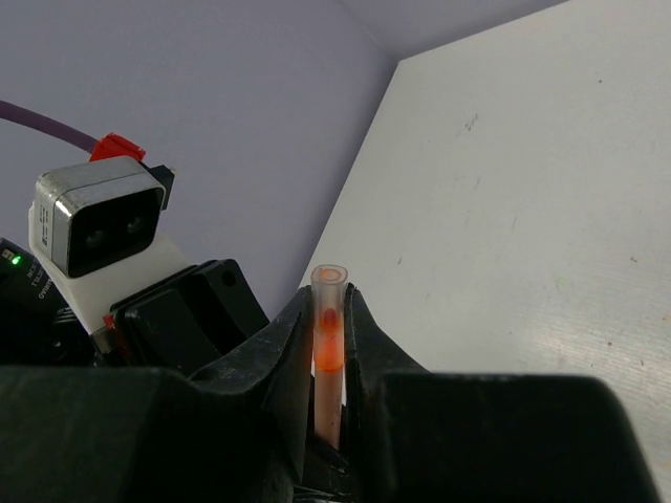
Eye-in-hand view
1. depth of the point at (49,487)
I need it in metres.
Relative to the camera, the point at (49,487) sits at a depth of 0.029 metres.
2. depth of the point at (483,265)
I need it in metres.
Relative to the camera, the point at (483,265) sits at a depth of 0.464 metres.
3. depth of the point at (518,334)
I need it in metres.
Relative to the camera, the point at (518,334) sits at a depth of 0.401 metres.
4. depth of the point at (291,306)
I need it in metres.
Relative to the camera, the point at (291,306) sits at a depth of 0.125 metres.
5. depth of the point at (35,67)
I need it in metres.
Relative to the camera, the point at (35,67) sits at a depth of 0.516 metres.
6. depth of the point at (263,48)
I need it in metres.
Relative to the camera, the point at (263,48) sits at a depth of 0.681 metres.
